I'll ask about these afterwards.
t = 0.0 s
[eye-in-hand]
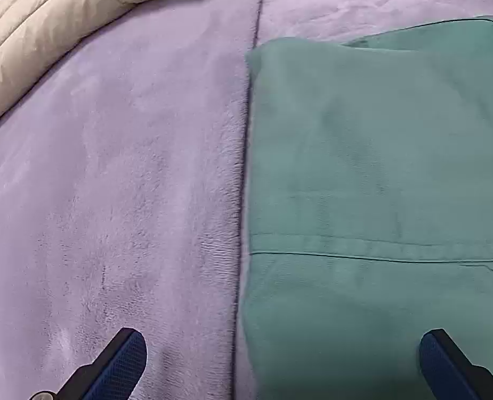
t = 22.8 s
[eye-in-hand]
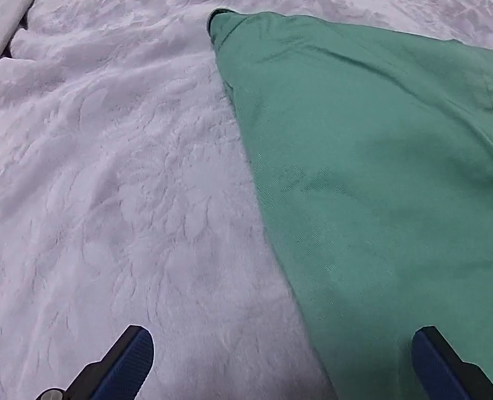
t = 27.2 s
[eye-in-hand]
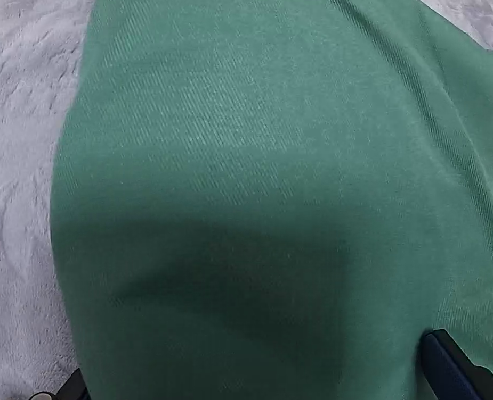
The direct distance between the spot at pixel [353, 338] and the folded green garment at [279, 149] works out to 54 millimeters.
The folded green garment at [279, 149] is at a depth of 80 millimeters.
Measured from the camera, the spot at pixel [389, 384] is 83 millimeters away.
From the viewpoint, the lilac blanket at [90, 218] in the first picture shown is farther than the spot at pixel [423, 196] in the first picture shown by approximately 42 millimeters.
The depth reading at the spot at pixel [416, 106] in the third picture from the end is 141 millimeters.
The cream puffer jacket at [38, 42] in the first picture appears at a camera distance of 212 millimeters.
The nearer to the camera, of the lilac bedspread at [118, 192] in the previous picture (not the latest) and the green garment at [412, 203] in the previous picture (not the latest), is the green garment.
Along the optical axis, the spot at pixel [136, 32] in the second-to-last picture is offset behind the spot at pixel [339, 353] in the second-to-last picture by 145 millimeters.
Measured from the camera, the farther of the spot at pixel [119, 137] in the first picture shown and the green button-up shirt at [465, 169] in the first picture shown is the spot at pixel [119, 137] in the first picture shown.
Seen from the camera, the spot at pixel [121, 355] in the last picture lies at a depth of 68 millimeters.
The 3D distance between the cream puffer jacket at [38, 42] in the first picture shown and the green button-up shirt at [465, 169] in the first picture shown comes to 308 millimeters.
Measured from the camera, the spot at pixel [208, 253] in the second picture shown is 206 millimeters away.
